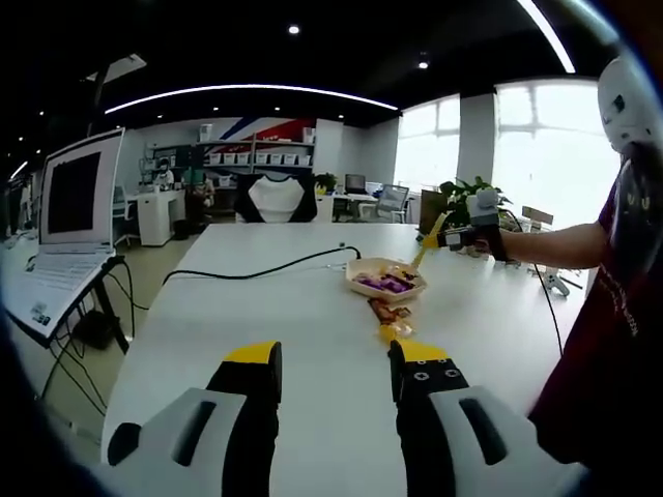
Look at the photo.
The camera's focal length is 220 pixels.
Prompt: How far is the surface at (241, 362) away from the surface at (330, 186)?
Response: 3.279m

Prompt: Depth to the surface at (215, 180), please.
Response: 4.219m

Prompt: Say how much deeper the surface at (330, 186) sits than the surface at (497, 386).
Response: 3.013m

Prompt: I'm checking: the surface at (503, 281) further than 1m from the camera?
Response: no

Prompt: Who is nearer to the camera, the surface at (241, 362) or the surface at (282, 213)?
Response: the surface at (241, 362)

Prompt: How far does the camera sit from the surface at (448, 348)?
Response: 0.314m

